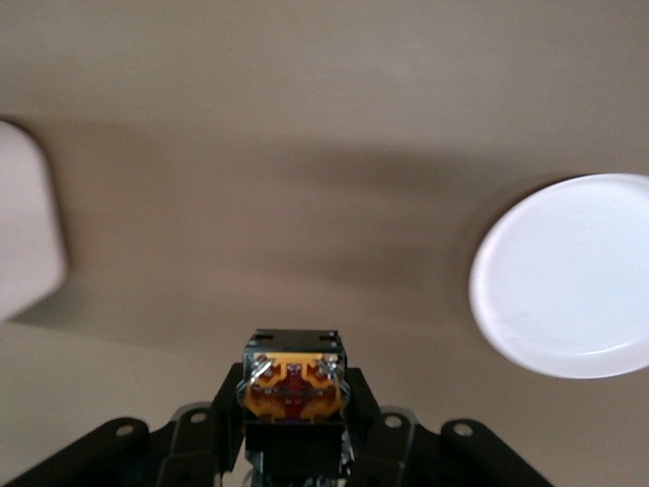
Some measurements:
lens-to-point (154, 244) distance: 414mm
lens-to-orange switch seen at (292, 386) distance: 128mm
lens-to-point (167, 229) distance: 405mm
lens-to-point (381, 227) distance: 360mm
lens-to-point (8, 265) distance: 374mm
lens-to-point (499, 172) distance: 325mm
